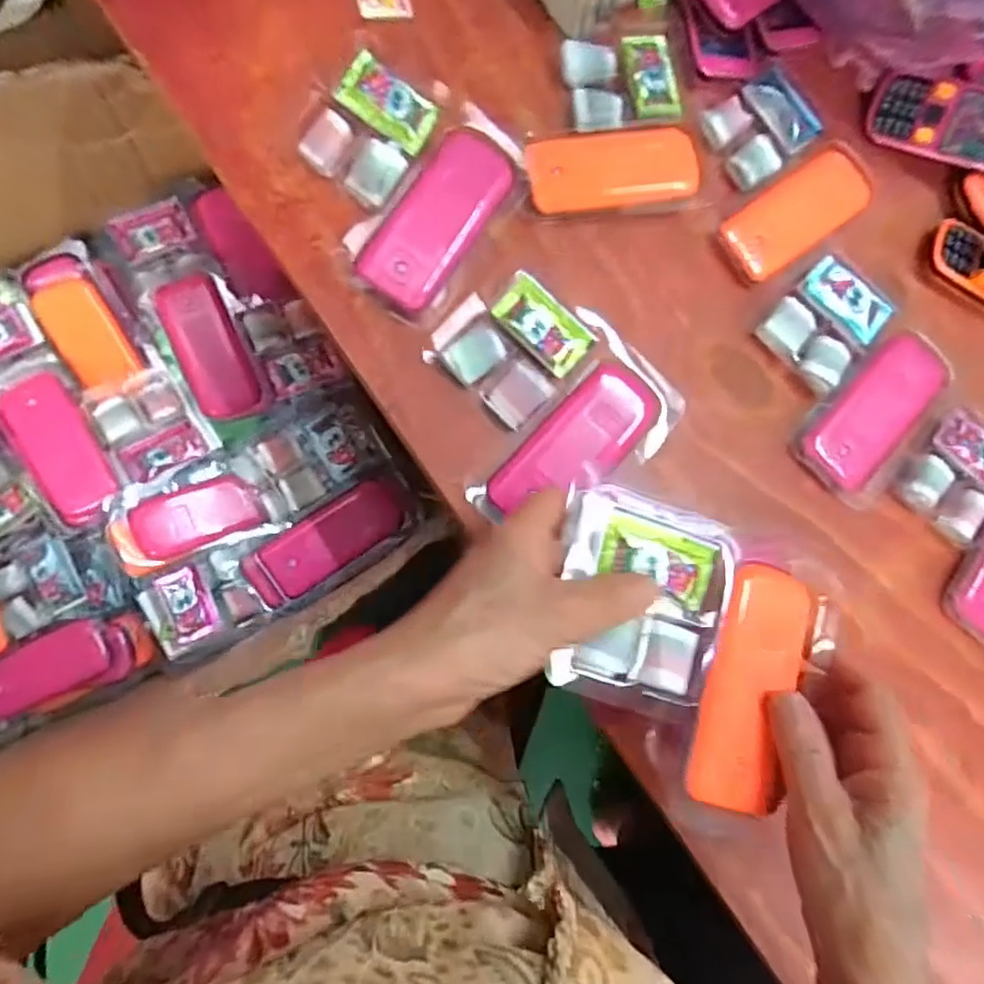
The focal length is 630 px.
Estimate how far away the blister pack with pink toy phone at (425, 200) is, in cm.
34.4
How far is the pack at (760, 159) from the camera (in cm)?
39.8
